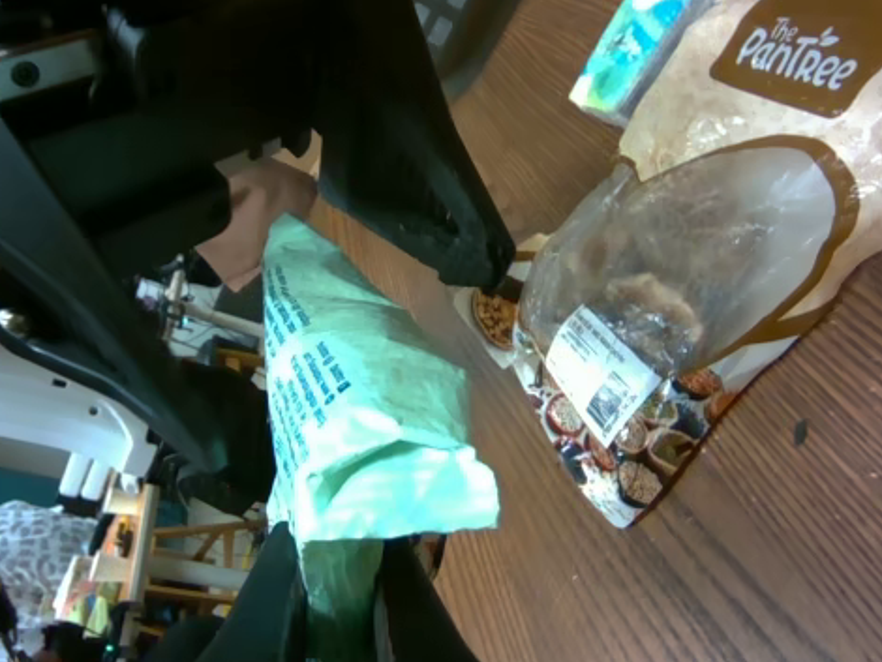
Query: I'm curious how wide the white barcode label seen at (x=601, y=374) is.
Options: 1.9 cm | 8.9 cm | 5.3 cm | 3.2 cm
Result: 3.2 cm
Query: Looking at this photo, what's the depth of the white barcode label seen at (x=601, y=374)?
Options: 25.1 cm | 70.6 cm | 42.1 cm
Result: 25.1 cm
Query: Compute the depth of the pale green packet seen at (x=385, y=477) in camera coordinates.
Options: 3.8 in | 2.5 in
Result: 2.5 in
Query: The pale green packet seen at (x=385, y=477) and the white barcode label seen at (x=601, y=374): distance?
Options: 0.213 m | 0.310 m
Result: 0.213 m
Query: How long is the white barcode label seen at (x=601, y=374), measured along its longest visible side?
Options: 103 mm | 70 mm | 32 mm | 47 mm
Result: 47 mm
